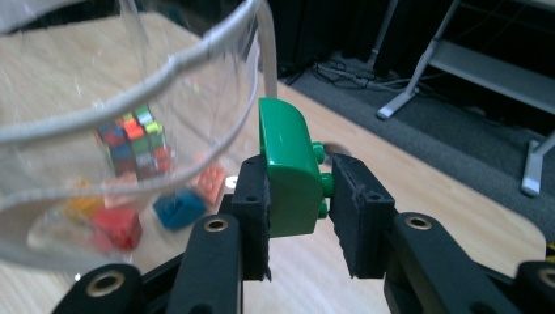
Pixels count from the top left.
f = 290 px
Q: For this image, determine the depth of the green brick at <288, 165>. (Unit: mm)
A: 88 millimetres.
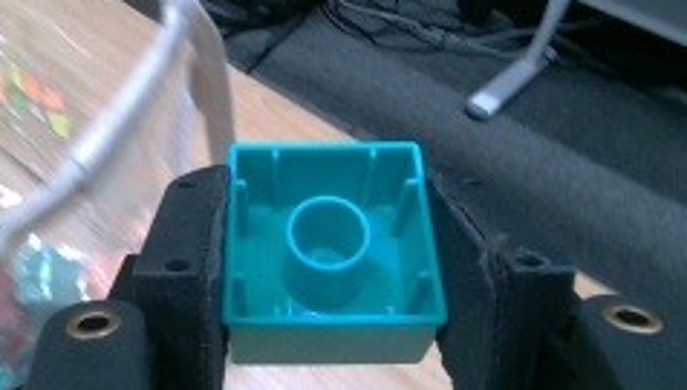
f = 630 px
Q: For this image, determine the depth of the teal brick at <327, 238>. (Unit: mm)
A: 98 millimetres.
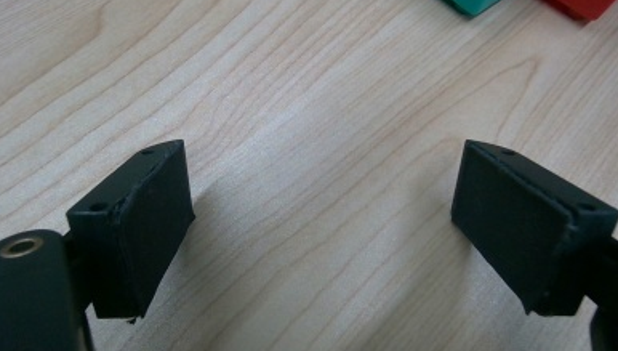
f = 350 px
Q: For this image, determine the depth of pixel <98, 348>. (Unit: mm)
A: 87 millimetres.
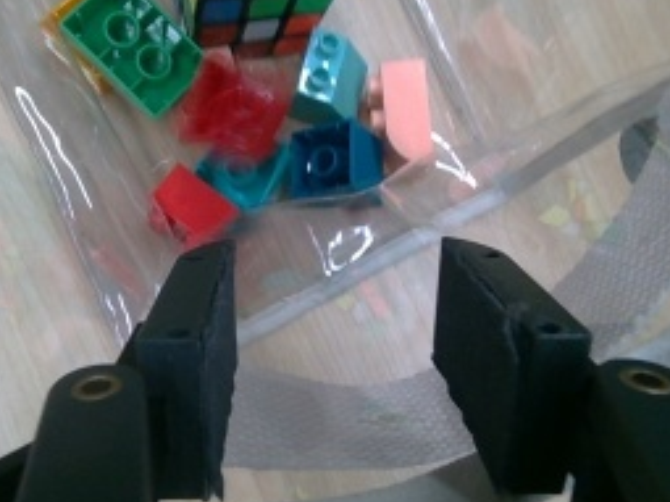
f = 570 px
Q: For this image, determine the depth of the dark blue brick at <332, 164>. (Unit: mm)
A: 245 millimetres.
